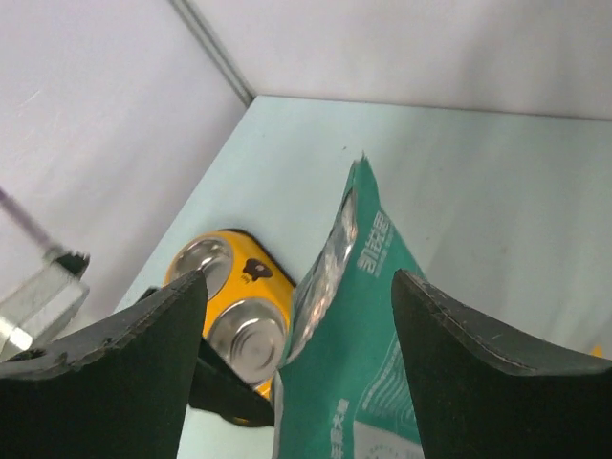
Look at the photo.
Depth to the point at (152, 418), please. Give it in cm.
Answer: around 9.2 cm
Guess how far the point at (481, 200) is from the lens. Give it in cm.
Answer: around 60.4 cm
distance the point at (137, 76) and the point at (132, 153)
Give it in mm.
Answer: around 149 mm
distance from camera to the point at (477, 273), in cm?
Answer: around 55.2 cm
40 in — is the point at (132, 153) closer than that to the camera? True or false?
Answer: true
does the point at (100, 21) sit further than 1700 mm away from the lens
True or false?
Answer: false
